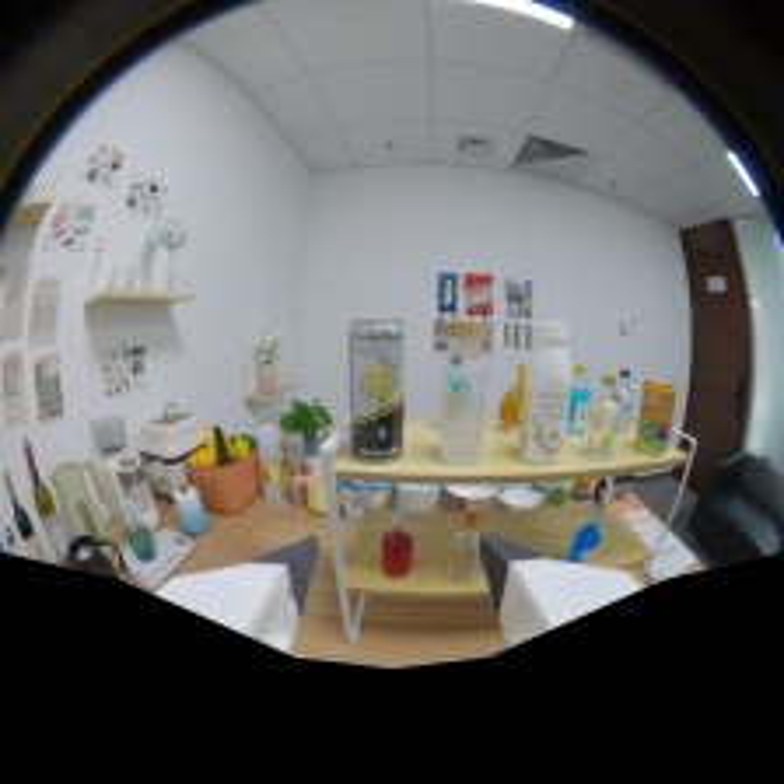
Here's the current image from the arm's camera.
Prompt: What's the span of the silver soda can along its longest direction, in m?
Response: I'd put the silver soda can at 0.137 metres.

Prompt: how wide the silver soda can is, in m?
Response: Looks like 0.047 metres.

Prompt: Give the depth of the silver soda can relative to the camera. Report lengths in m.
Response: 0.281 metres from the camera.

